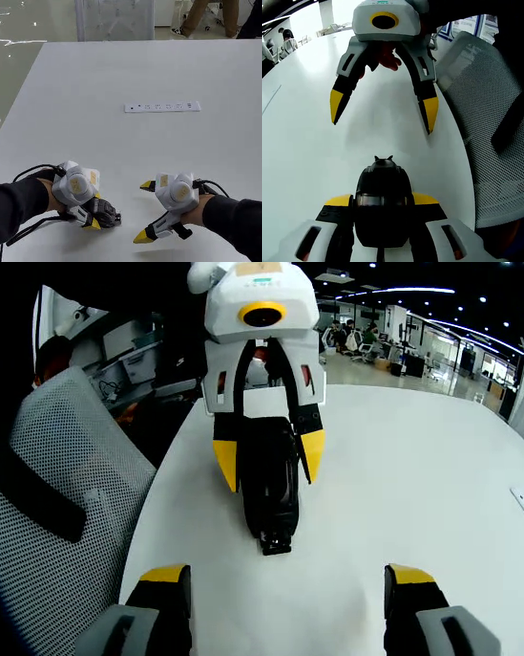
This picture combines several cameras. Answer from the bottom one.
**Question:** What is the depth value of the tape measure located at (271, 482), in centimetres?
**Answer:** 15.0

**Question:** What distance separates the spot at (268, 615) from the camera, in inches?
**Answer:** 4.6

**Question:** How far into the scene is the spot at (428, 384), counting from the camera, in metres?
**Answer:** 2.965

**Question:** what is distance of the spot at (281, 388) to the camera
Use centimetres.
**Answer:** 49.8

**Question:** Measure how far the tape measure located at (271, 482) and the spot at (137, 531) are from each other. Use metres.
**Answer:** 0.165

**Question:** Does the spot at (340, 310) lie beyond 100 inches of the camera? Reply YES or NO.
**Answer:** YES.

